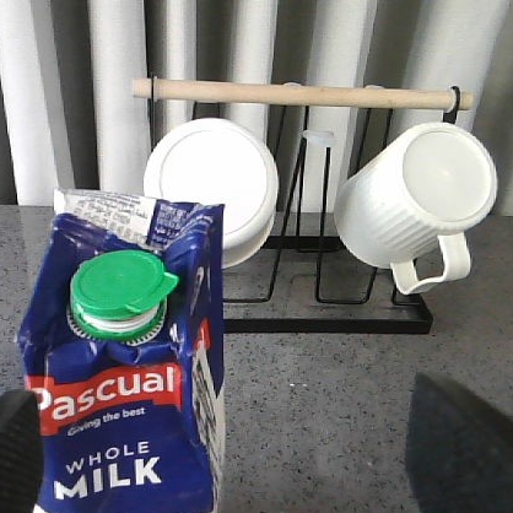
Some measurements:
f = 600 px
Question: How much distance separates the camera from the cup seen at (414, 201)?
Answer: 37.9 cm

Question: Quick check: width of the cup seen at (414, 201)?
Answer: 11.4 cm

